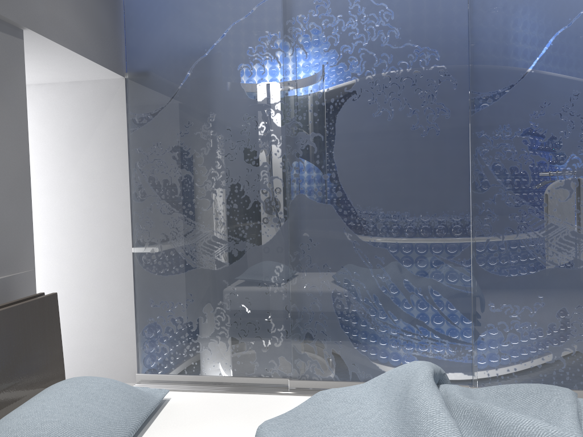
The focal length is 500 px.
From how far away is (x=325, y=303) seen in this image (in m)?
3.07

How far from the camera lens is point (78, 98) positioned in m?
3.31

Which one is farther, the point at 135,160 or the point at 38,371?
the point at 135,160

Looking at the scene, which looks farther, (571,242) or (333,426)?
(571,242)

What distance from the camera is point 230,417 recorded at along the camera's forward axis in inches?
70.8

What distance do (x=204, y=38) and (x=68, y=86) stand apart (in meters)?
0.98

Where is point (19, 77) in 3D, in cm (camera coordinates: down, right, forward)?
(-63, -122, 227)

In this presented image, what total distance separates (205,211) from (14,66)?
4.36 feet

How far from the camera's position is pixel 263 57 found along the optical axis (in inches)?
121

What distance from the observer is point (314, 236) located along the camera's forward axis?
10.0ft

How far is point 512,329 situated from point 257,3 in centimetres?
244

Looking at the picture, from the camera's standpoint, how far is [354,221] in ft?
9.89

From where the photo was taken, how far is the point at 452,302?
2.95 metres

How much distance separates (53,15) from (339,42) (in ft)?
5.04

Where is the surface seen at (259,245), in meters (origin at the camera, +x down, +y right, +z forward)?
(0.17, -0.20, 3.14)

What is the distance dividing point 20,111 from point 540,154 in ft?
8.74

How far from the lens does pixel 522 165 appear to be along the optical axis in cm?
283

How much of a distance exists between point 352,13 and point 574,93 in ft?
4.31

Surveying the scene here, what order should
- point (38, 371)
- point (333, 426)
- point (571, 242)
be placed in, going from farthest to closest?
point (571, 242) > point (38, 371) > point (333, 426)

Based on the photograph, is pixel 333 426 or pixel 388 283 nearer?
pixel 333 426

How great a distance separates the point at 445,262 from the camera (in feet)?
9.66

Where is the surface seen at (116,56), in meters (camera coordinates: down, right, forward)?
(-1.01, -1.09, 3.15)

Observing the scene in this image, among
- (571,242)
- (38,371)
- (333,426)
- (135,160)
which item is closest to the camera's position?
(333,426)
